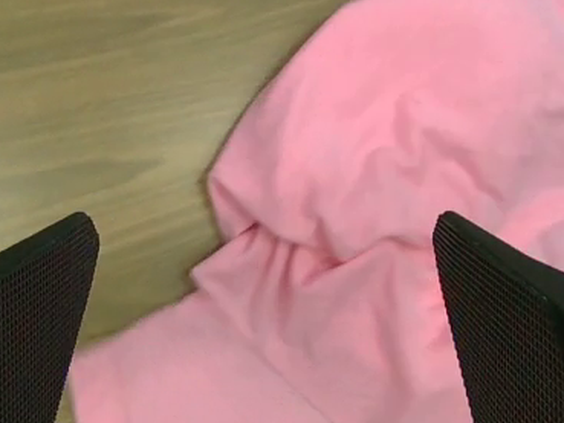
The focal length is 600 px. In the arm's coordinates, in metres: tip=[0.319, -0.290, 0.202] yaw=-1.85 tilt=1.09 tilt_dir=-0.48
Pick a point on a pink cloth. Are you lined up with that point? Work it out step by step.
Pink cloth: pixel (488, 89)
Going straight down, the gripper lands at: (155, 240)
Gap right in the image: about 0.221 m
Gap up in the image: about 0.102 m
Image right, in the arm's axes = (cos(yaw), sin(yaw)) = (cos(-1.85), sin(-1.85)) = (-0.276, -0.961)
Image up, in the arm's axes = (-sin(yaw), cos(yaw)) = (0.961, -0.276)
Move = gap right * image right + gap up * image up = 0.221 * (-0.276, -0.961) + 0.102 * (0.961, -0.276) = (0.037, -0.241) m
Target = tip + move = (0.319, -0.290) + (0.037, -0.241) = (0.356, -0.531) m
Length of the move = sqrt(0.037^2 + (-0.241)^2) = 0.244 m
Lined up (within 0.02 m)? 0.244 >= 0.02, so no
